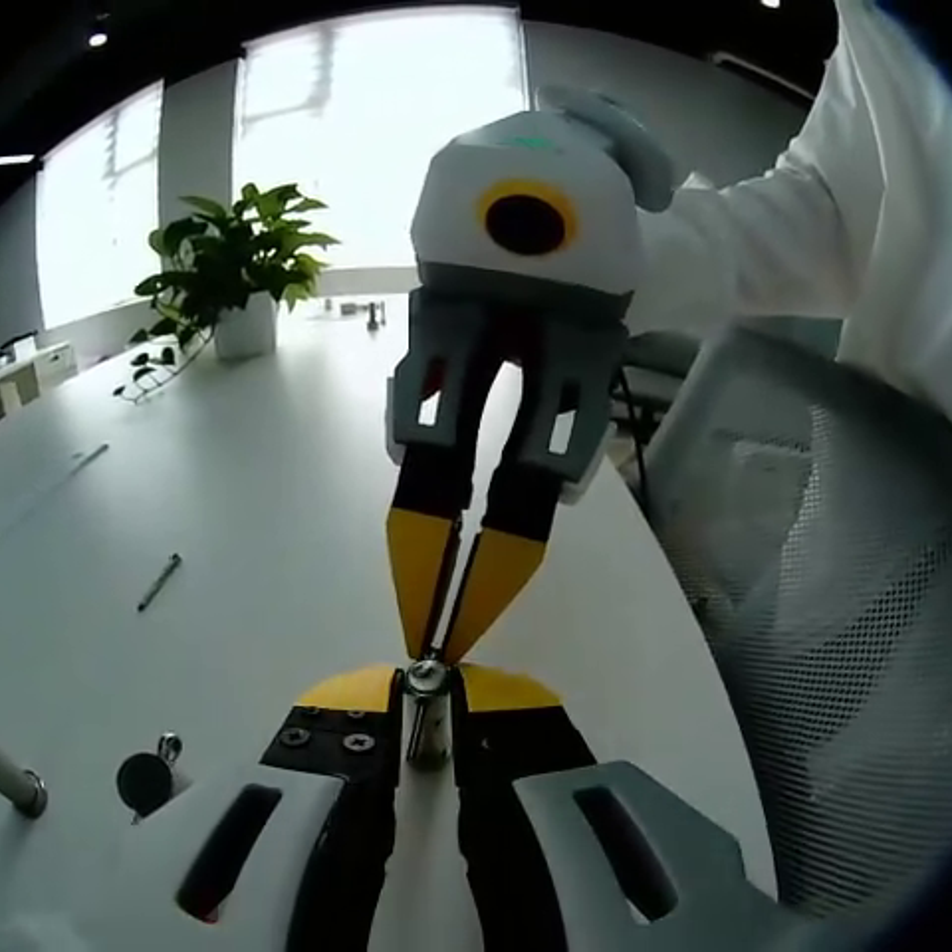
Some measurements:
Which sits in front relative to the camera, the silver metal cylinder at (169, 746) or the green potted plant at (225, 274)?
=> The silver metal cylinder.
